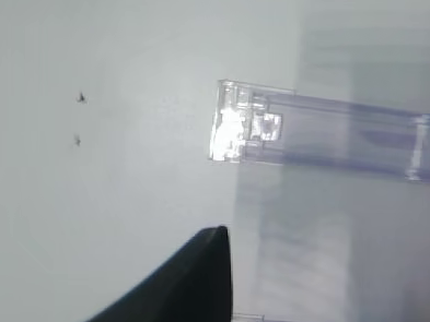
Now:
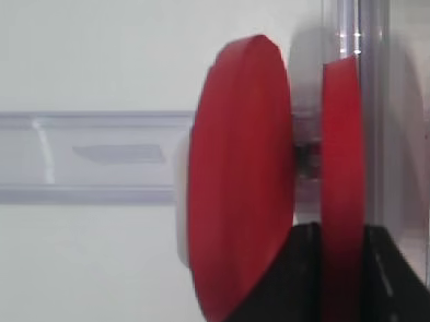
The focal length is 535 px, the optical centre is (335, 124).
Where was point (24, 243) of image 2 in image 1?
[302, 199]
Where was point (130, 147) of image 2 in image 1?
[402, 136]
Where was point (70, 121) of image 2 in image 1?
[363, 111]
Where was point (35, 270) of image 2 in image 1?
[305, 221]
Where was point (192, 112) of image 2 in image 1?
out of view
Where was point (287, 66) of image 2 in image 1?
out of view
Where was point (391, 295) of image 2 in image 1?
on the gripper
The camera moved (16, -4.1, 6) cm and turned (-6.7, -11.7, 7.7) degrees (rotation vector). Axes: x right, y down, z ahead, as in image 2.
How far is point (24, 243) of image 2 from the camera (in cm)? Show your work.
Match in image 1: (302, 199)
Lens distortion: small
Corrected for the turn = (302, 199) rotated by (6.7, 11.7, -7.7) degrees = (418, 133)
Parallax in x = 418 - 24 = 394 px
Pixels from centre = 418 - 335 = 83 px
Depth = (focal length * move right - pixels from centre * move ahead) / parallax = (535 * 16 - 83 * 6) / 394 = (8560 - 498) / 394 = 8062 / 394 = 20.5 cm
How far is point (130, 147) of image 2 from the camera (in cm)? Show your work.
Match in image 1: (402, 136)
Lens distortion: small
Corrected for the turn = (402, 136) rotated by (6.7, 11.7, -7.7) degrees = (515, 55)
Parallax in x = 515 - 130 = 385 px
Pixels from centre = 515 - 335 = 180 px
Depth = (focal length * move right - pixels from centre * move ahead) / parallax = (535 * 16 - 180 * 6) / 385 = (8560 - 1080) / 385 = 7480 / 385 = 19.4 cm
